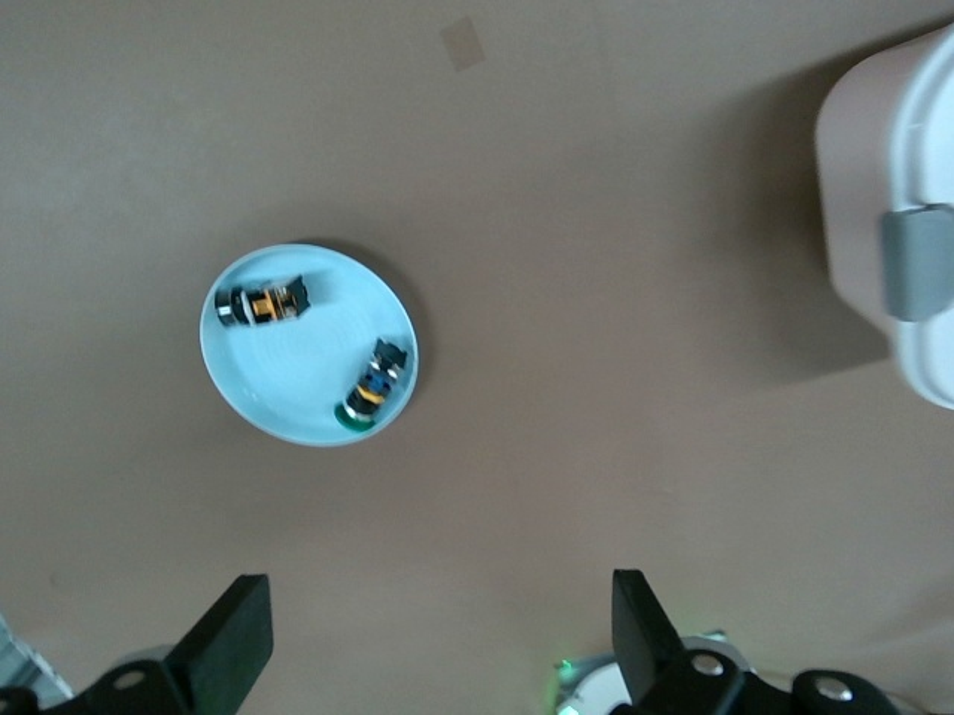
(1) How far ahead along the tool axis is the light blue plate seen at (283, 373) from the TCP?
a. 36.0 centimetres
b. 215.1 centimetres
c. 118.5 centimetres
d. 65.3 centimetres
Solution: a. 36.0 centimetres
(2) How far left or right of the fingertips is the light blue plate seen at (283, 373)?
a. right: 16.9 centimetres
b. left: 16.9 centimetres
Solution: b. left: 16.9 centimetres
